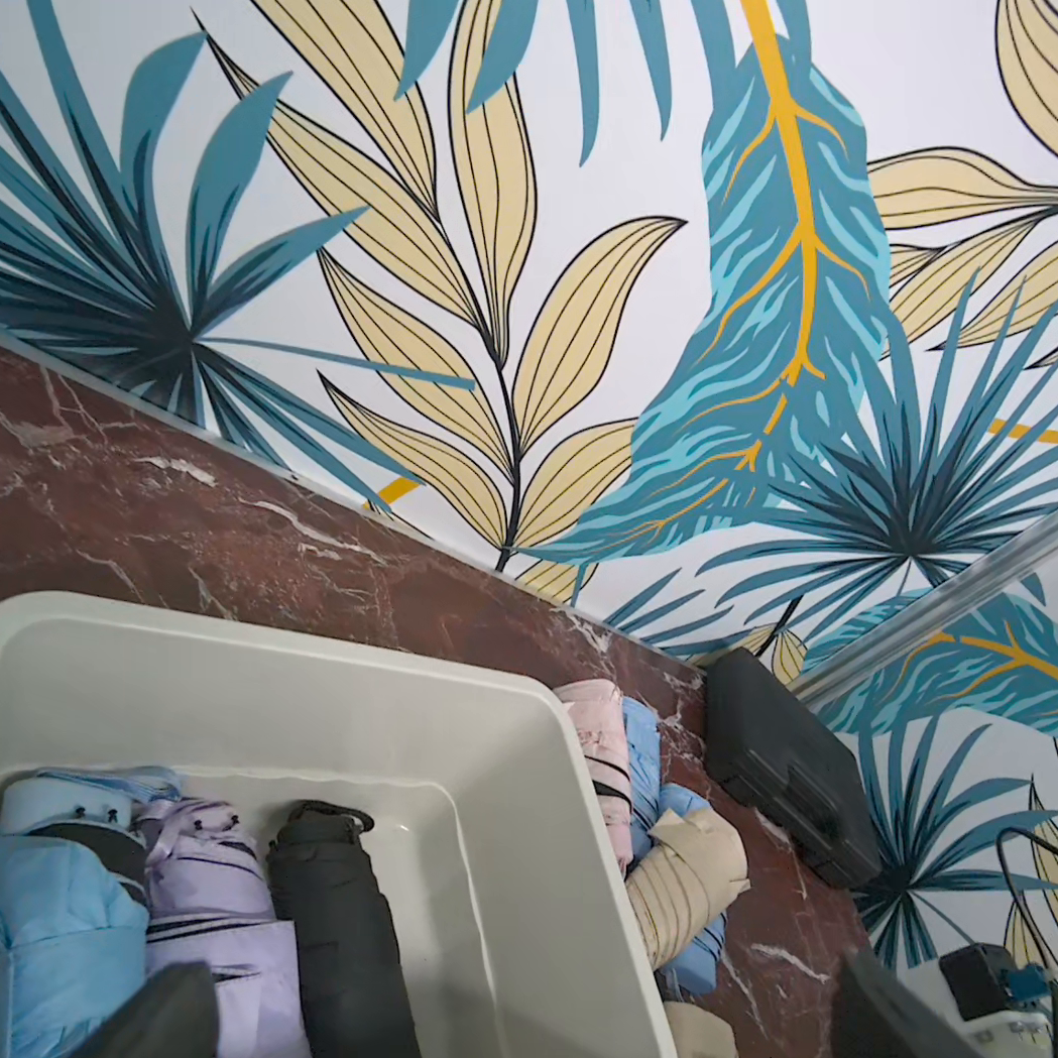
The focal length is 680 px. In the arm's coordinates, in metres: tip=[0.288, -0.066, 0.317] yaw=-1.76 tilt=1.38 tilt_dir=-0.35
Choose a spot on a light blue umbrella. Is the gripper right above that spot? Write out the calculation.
Light blue umbrella: at (43, 942)
Where the gripper would land: below the picture
Gap right in the picture ≈ -0.034 m
Gap up in the picture ≈ 0.079 m
Picture right, in the arm's axes = (cos(yaw), sin(yaw)) = (cos(-1.76), sin(-1.76)) = (-0.188, -0.982)
Picture up, in the arm's axes = (-sin(yaw), cos(yaw)) = (0.982, -0.188)
Move = gap right * picture right + gap up * picture up = -0.034 * (-0.188, -0.982) + 0.079 * (0.982, -0.188) = (0.084, 0.019) m
New position = tip + move = (0.288, -0.066) + (0.084, 0.019) = (0.372, -0.047) m
Length of the move = sqrt(0.084^2 + 0.019^2) = 0.086 m
Lined up (within 0.02 m)? 0.086 >= 0.02, so no
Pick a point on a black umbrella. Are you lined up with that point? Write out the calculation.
Black umbrella: at (345, 964)
Where the gripper would land: below the picture
Gap right in the picture ≈ 0.097 m
Gap up in the picture ≈ 0.109 m
Picture right, in the arm's axes = (cos(yaw), sin(yaw)) = (cos(-1.76), sin(-1.76)) = (-0.188, -0.982)
Picture up, in the arm's axes = (-sin(yaw), cos(yaw)) = (0.982, -0.188)
Move = gap right * picture right + gap up * picture up = 0.097 * (-0.188, -0.982) + 0.109 * (0.982, -0.188) = (0.089, -0.116) m
New position = tip + move = (0.288, -0.066) + (0.089, -0.116) = (0.377, -0.182) m
Length of the move = sqrt(0.089^2 + (-0.116)^2) = 0.146 m
Lined up (within 0.02 m)? 0.146 >= 0.02, so no
